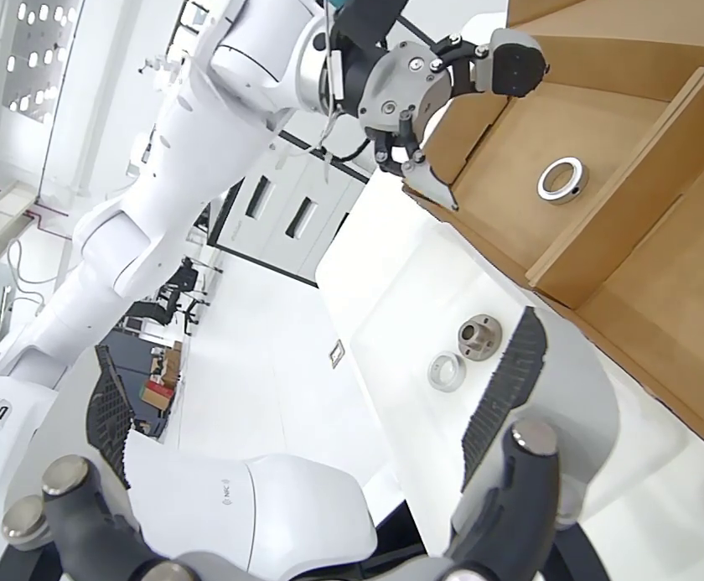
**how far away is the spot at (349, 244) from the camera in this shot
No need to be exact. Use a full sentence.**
The distance from the camera to the spot at (349, 244) is 897 millimetres.

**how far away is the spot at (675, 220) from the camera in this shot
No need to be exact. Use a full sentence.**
The distance from the camera to the spot at (675, 220) is 355 millimetres.

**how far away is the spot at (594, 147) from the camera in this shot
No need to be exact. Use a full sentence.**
The distance from the camera to the spot at (594, 147) is 452 millimetres.

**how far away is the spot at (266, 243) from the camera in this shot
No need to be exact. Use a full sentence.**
The distance from the camera to the spot at (266, 243) is 1133 millimetres.

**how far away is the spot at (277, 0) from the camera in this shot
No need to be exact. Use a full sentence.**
The distance from the camera to the spot at (277, 0) is 363 millimetres.

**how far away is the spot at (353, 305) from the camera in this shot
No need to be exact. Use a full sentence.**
The distance from the camera to the spot at (353, 305) is 793 millimetres.

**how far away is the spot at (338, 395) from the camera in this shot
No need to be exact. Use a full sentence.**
The spot at (338, 395) sits 1999 millimetres from the camera.

